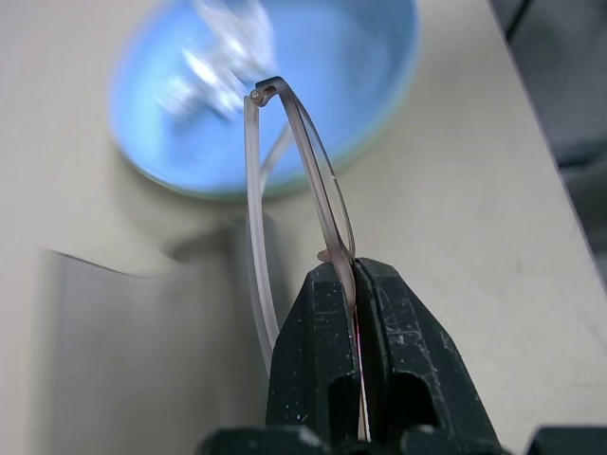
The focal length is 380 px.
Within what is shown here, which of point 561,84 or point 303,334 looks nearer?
point 303,334

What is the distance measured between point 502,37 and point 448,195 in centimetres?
10.3

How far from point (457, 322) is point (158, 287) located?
0.141 metres

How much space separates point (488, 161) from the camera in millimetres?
180

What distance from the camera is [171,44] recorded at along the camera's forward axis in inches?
9.54

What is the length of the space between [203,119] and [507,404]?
0.212 m

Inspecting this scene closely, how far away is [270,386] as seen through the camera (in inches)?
2.47

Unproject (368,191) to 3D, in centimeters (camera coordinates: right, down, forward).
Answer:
(3.2, -1.9, 18.5)

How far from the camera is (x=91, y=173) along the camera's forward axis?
0.227m

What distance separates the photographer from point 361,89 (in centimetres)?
19.6

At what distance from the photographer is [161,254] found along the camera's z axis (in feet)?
0.632

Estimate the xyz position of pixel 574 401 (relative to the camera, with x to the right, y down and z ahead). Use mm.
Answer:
(103, 66, 140)

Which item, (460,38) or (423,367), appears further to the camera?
(460,38)

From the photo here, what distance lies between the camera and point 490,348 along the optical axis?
5.97 inches

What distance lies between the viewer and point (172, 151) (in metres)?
0.216

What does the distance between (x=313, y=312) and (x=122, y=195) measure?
0.595 ft

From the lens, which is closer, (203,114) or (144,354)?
(144,354)
